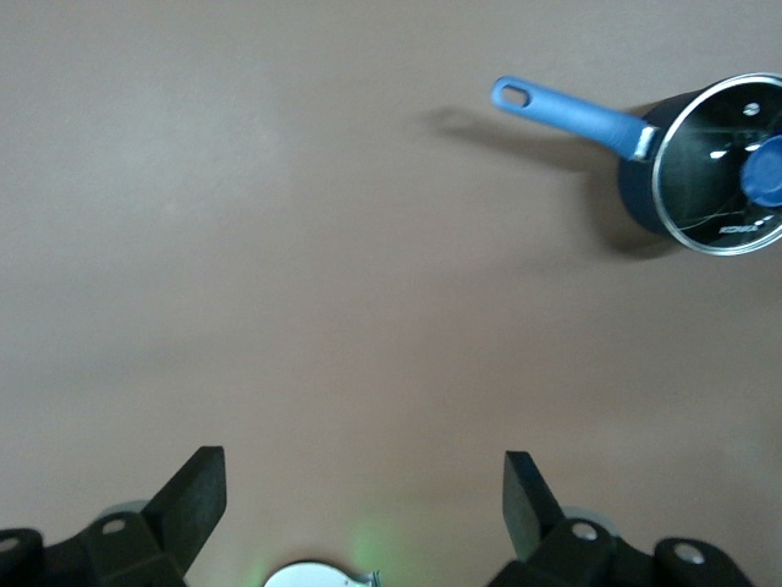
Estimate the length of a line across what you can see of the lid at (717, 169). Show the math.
Physical span ≈ 16.1 cm
Opposite edges: (717, 83), (717, 253)
Apparent span = 253 - 83 = 170 px
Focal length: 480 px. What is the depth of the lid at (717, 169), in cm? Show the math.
Distance from the camera = focal length * physical span / apparent span = 480 * 16.1 / 170 = 45.5 cm
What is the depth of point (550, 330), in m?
0.595
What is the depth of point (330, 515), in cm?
66.2
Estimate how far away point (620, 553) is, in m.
0.102
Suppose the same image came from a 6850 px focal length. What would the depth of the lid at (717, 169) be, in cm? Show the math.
Distance from the camera = focal length * physical span / apparent span = 6850 * 16.1 / 170 = 648.7 cm
